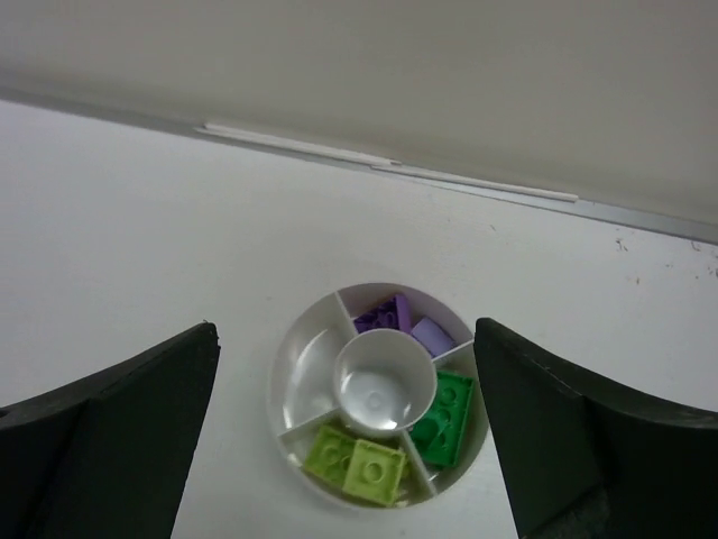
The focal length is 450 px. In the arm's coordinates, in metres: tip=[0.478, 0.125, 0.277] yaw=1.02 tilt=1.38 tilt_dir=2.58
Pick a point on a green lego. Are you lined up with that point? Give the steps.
Green lego: at (377, 465)
Where the gripper would land if it went straight down: (348, 413)
Error right in the picture ≈ 0.018 m
Error up in the picture ≈ -0.026 m
Picture right, in the arm's axes = (cos(yaw), sin(yaw)) = (cos(1.02), sin(1.02)) = (0.523, 0.852)
Picture up, in the arm's axes = (-sin(yaw), cos(yaw)) = (-0.852, 0.523)
Move = error right * picture right + error up * picture up = 0.018 * (0.523, 0.852) + (-0.026) * (-0.852, 0.523) = (0.032, 0.002) m
Target = tip + move = (0.478, 0.125) + (0.032, 0.002) = (0.510, 0.127) m
Length of the move = sqrt(0.032^2 + 0.002^2) = 0.032 m
Lined up (within 0.02 m)? 0.032 >= 0.02, so no
